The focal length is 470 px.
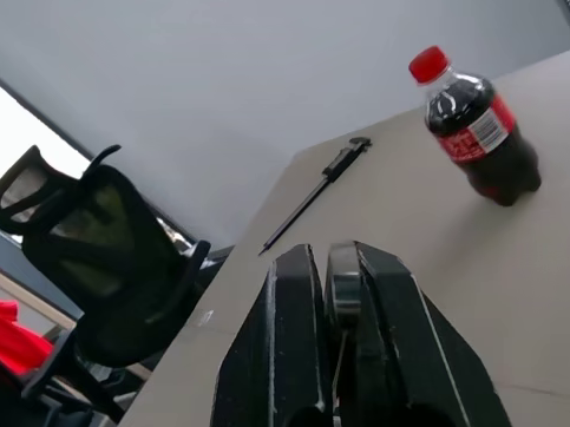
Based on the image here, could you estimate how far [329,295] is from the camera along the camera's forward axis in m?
0.07

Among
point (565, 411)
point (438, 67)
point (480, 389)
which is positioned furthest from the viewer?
point (438, 67)

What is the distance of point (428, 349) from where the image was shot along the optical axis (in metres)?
0.06

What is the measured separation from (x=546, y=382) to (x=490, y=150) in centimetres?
17.4

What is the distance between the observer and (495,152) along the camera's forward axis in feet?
1.20

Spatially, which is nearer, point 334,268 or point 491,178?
point 334,268

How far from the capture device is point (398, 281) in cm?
7.6

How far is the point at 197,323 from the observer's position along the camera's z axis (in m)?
0.72

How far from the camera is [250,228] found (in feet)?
2.69

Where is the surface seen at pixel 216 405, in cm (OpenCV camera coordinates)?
(-0.9, 2.6, 6.1)

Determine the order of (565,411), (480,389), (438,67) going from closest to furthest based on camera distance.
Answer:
(480,389) < (565,411) < (438,67)

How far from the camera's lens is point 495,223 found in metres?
0.40

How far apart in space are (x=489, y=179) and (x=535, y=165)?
4.1 cm

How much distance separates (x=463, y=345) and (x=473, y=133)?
326 millimetres

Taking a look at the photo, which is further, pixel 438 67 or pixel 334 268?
pixel 438 67

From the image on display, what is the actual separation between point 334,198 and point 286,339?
24.03 inches

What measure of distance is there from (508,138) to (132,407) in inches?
24.26

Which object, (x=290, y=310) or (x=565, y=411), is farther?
(x=565, y=411)

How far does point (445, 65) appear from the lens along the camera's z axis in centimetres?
35.7

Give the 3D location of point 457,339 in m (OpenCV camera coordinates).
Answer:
(0.025, 0.018, 0.066)

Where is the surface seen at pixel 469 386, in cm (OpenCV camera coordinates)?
(2.4, 2.3, 6.1)

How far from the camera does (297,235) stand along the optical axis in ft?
2.21
